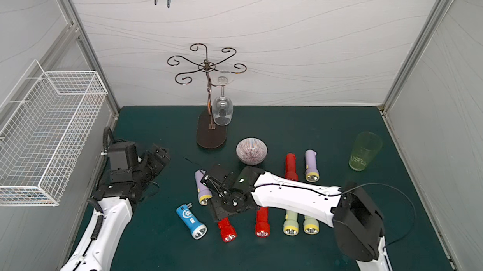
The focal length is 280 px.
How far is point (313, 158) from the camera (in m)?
1.041
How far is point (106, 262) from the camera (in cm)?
46.2
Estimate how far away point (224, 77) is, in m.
0.857
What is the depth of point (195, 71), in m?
0.901
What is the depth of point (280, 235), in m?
0.883
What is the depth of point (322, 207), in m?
0.520
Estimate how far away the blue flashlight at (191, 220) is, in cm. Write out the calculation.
Edges: (181, 204), (201, 237)
True size ≈ 12.2 cm
Apparent size = sqrt((201 - 181)^2 + (237 - 204)^2) = 39 px
Depth = focal length * true size / apparent size = 280 * 12.2 / 39 = 87.6 cm
